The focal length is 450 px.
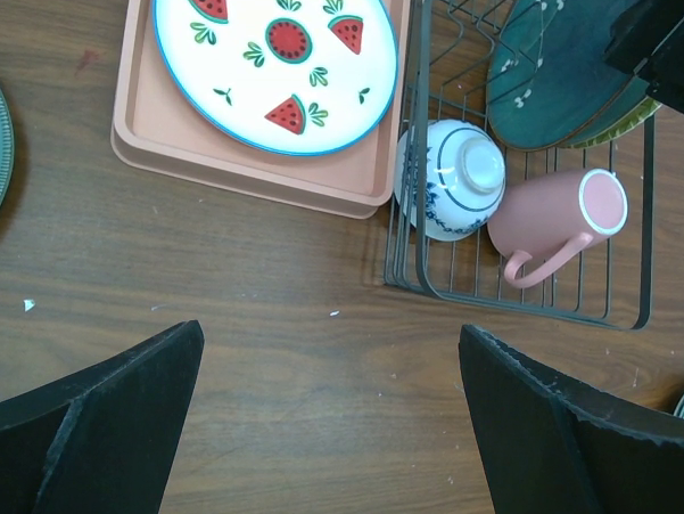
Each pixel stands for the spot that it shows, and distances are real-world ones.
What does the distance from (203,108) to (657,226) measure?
0.596 metres

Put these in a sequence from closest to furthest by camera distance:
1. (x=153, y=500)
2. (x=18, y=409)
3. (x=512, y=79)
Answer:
(x=18, y=409) → (x=153, y=500) → (x=512, y=79)

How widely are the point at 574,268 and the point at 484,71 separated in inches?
9.99

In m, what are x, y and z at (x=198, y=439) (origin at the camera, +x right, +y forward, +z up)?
(-0.113, 0.350, -0.144)

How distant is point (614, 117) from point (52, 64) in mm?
440

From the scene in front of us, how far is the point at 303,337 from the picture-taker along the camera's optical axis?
39.0 cm

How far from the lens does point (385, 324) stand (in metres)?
0.421

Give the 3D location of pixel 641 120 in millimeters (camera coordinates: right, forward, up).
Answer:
(247, 356, 113)

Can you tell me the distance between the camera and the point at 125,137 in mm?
316

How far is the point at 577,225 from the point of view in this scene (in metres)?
0.370

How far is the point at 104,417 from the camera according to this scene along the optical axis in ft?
0.297

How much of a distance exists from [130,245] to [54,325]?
7.7 centimetres

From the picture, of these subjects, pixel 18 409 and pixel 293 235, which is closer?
pixel 18 409

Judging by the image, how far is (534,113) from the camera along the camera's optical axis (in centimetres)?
41.9

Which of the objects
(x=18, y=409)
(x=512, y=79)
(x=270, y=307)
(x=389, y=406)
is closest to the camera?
(x=18, y=409)

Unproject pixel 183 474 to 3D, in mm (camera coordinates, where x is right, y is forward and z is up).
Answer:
(-123, 344, -169)

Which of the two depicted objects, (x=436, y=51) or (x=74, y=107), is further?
(x=436, y=51)

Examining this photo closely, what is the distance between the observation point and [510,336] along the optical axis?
0.476 metres

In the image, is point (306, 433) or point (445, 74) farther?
point (445, 74)

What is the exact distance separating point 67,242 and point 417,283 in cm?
29.8

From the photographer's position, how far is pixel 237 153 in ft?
1.187

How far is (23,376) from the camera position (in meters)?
0.311

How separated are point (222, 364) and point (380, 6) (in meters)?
0.348
